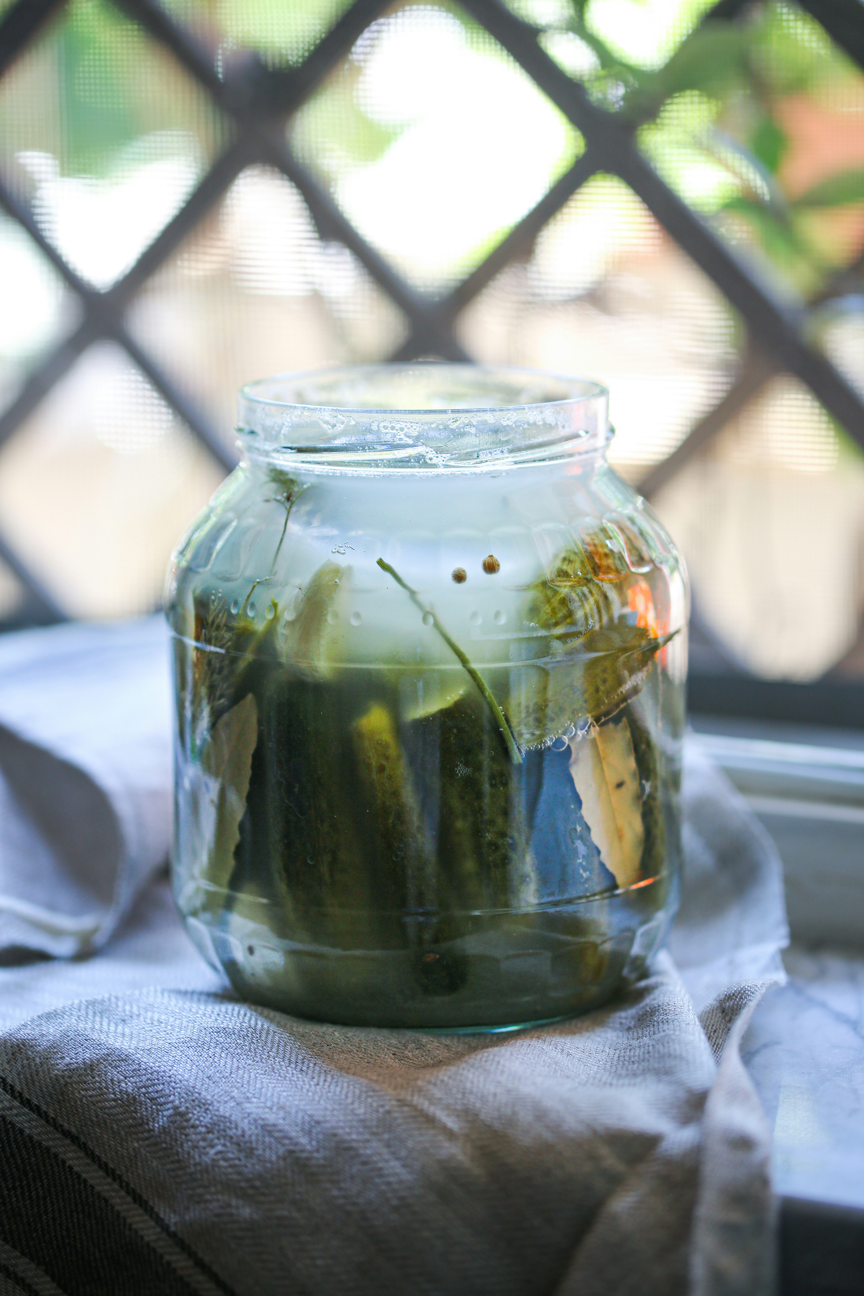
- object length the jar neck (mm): 90
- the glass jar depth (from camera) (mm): 397
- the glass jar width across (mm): 120
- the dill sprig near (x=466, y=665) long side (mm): 58
